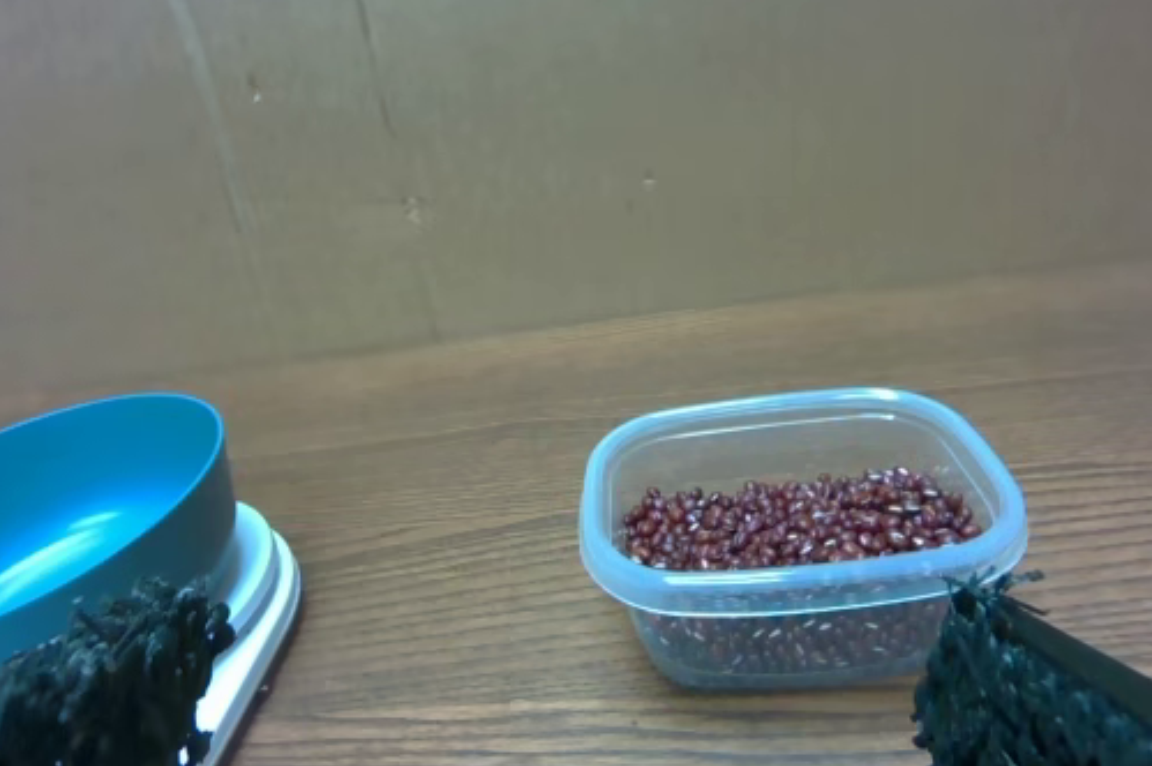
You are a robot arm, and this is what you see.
I'm curious how wide the bowl at pixel 811,626 is. Answer in centimetres.
15.2 centimeters

